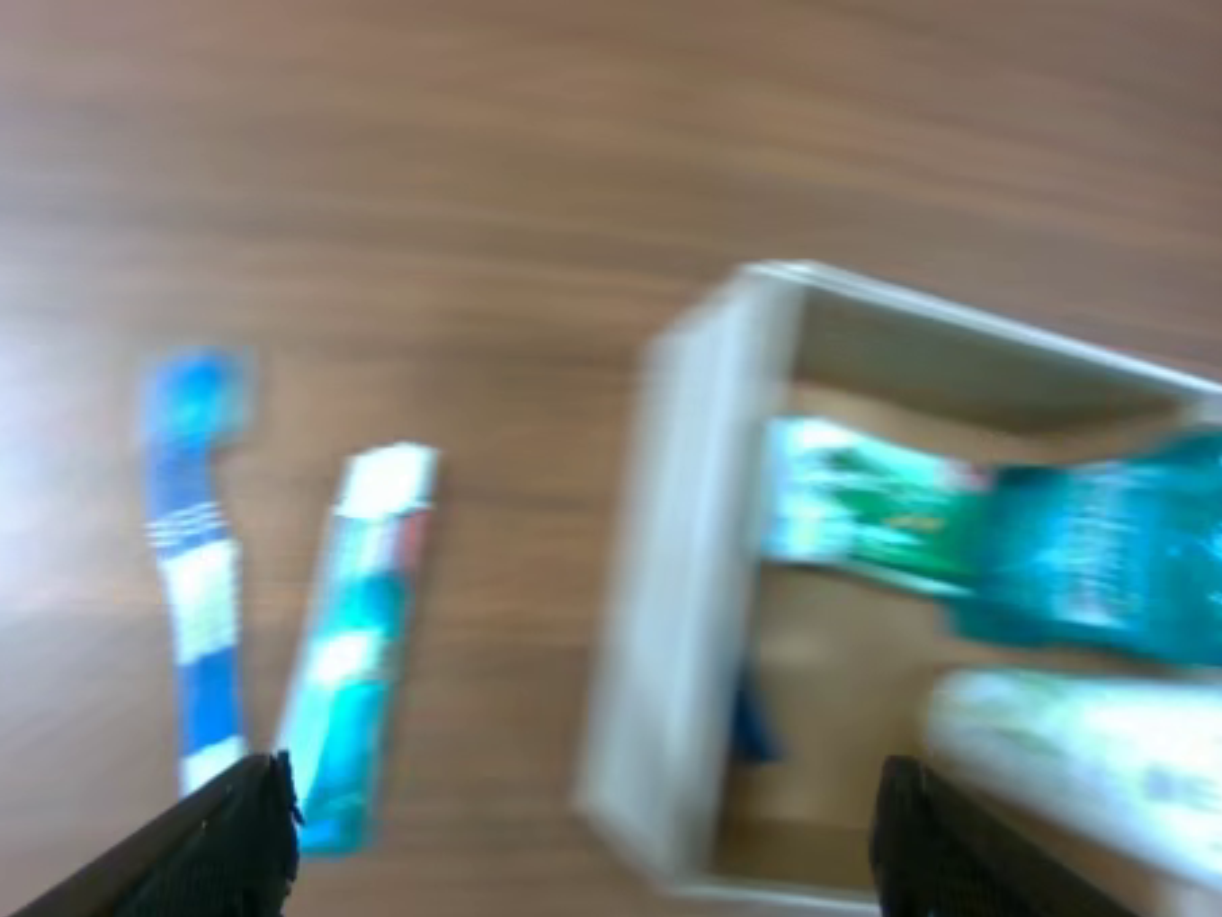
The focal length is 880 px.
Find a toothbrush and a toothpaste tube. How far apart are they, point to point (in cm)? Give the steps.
Toothbrush: at (198, 578), depth ≈ 31.4 cm
Toothpaste tube: at (360, 648), depth ≈ 31.6 cm
Difference in the image plane ≈ 6.3 cm
Depth difference = 31.6 − 31.4 = 0.2 cm
Distance = √(difference in the image plane² + depth difference²) = √(6.3² + 0.2²) = 6.3 cm
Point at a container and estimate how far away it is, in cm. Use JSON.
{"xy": [670, 594], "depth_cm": 27.6}
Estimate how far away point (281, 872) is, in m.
0.092
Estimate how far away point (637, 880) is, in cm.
34.0
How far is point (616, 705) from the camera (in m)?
0.328
